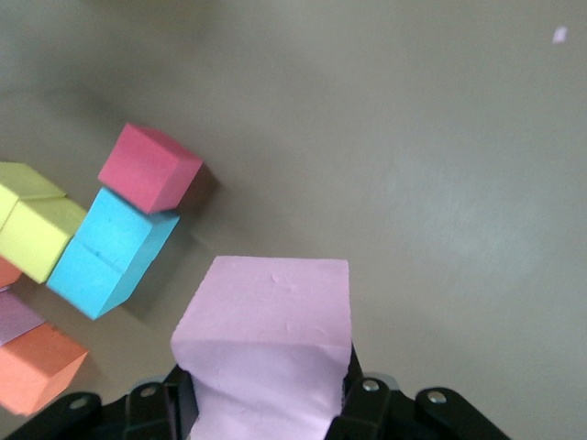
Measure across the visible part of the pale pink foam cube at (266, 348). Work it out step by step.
Physical span ~ 6.0 cm
Edge pixels: (172, 348), (350, 348)
Apparent span = 350 - 172 = 178 px
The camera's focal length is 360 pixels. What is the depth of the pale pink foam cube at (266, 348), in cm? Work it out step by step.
Depth = focal length * physical span / apparent span = 360 * 6.0 / 178 = 12.1 cm
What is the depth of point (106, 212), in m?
0.330
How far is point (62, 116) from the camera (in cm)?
38.2
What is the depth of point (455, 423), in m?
0.093
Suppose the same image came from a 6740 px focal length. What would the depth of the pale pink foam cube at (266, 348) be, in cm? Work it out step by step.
Depth = focal length * physical span / apparent span = 6740 * 6.0 / 178 = 227.2 cm
